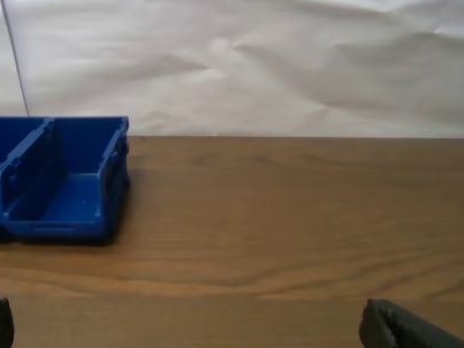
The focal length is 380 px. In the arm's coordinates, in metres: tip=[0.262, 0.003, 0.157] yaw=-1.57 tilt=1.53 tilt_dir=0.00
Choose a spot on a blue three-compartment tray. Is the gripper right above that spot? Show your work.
Blue three-compartment tray: at (22, 176)
Going straight down, the gripper lands: below the image
Error right in the image ~ -0.176 m
Error up in the image ~ 0.259 m
Image right, in the arm's axes = (cos(yaw), sin(yaw)) = (cos(-1.57), sin(-1.57)) = (0.001, -1.000)
Image up, in the arm's axes = (-sin(yaw), cos(yaw)) = (1.000, 0.001)
Move = error right * image right + error up * image up = -0.176 * (0.001, -1.000) + 0.259 * (1.000, 0.001) = (0.259, 0.176) m
Target = tip + move = (0.262, 0.003) + (0.259, 0.176) = (0.521, 0.179) m
Distance to move = sqrt(0.259**2 + 0.176**2) = 0.313 m
Lined up (within 0.02 m)? 0.313 >= 0.02, so no
